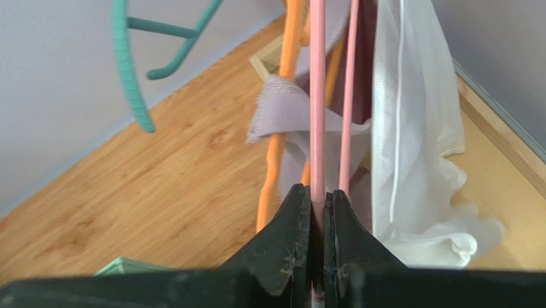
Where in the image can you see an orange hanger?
(290,3)

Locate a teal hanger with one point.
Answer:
(130, 24)

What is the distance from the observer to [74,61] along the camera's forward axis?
0.74 metres

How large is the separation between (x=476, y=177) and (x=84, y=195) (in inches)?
27.33

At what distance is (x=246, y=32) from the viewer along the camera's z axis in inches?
33.16

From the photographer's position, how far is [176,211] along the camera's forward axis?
76.4 cm

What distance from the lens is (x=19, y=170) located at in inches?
34.02

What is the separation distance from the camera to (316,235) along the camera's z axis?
10.2 centimetres

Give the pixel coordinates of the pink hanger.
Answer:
(317, 53)

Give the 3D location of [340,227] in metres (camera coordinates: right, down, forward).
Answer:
(0.016, 0.017, 0.101)

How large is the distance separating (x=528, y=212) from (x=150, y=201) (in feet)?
1.98

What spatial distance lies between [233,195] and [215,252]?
0.09 metres

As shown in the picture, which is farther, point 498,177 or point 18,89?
point 18,89

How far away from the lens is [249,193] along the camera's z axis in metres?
0.72

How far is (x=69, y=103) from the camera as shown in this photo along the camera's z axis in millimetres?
799

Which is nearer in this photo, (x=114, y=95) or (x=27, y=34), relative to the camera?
(x=27, y=34)

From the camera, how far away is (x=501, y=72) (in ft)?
1.78

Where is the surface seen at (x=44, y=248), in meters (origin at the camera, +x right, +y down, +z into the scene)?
(-0.415, 0.173, 0.850)

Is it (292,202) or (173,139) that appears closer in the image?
(292,202)

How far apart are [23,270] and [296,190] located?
2.871 ft
